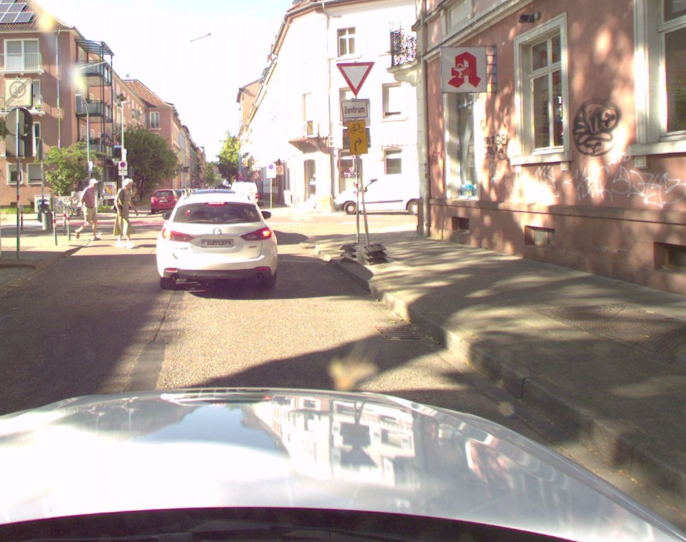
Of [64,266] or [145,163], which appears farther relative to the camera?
[145,163]

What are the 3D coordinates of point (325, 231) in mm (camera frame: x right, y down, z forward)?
(-678, -1239, 16849)

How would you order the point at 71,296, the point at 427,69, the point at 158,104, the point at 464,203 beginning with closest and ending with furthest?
the point at 71,296 < the point at 464,203 < the point at 427,69 < the point at 158,104

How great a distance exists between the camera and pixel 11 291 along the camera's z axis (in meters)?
7.65

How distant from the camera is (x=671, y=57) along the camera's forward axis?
6966mm

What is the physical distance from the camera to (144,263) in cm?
1022

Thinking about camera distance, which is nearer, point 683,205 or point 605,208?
point 683,205

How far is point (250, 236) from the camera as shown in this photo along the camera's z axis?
7.34 meters

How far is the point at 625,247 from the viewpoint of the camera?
7.45 m

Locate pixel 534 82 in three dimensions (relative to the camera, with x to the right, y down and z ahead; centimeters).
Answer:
(305, -314, 929)

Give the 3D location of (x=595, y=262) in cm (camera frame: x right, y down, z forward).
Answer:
(317, -19, 793)

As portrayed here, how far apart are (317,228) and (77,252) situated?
27.5 ft

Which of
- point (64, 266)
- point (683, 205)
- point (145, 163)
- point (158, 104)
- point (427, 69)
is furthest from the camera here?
point (158, 104)

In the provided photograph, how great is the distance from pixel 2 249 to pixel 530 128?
1111cm

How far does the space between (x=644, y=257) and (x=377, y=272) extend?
337 centimetres

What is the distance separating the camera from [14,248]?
11.2 m

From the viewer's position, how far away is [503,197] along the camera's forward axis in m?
10.2

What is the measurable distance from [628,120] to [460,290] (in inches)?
113

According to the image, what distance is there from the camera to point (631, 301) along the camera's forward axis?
6.36 meters

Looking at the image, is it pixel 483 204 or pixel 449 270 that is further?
pixel 483 204

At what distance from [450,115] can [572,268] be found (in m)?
5.02

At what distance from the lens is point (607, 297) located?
21.5 feet

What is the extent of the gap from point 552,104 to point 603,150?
1.58 m
